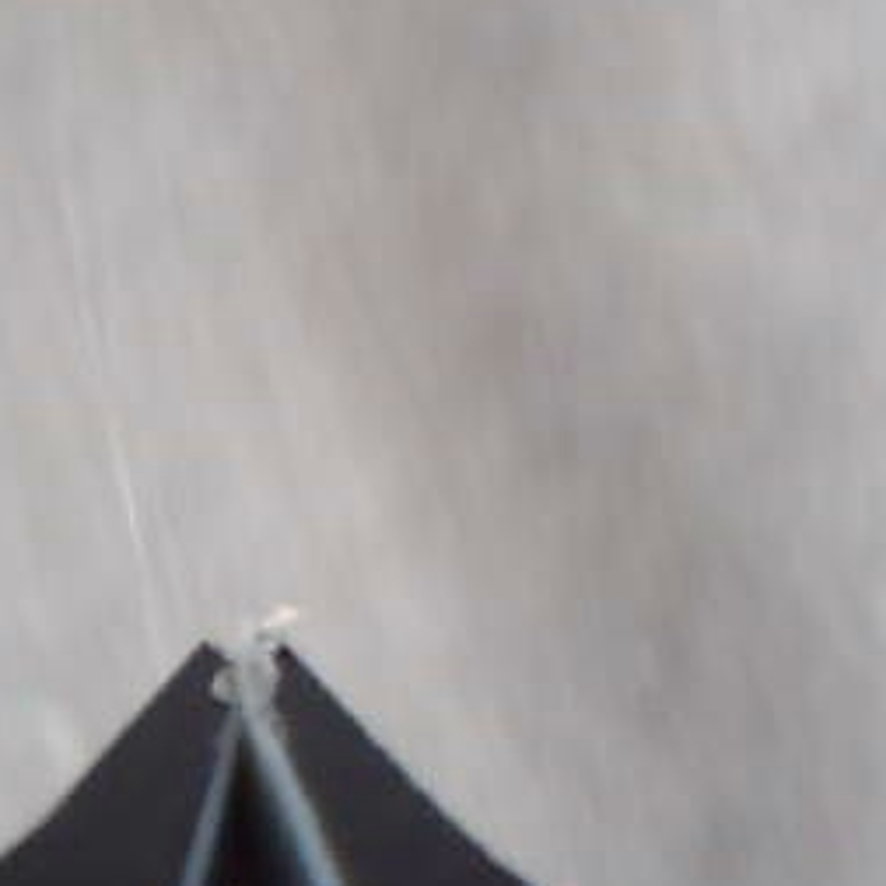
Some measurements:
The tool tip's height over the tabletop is 257 millimetres.
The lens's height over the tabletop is 391 millimetres.
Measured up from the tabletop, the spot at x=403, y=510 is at 0 millimetres.
